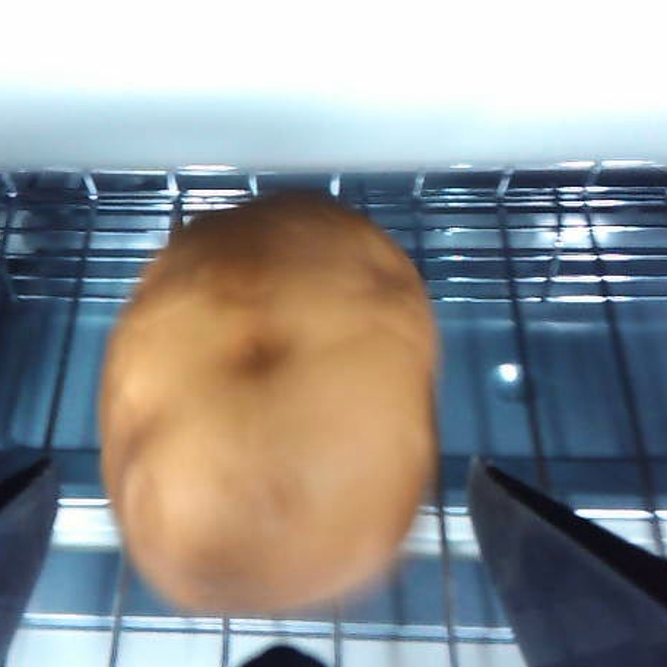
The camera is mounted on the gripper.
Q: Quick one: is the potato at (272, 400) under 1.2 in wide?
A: no
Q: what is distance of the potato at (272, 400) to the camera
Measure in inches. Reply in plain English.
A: Its depth is about 4.1 in.
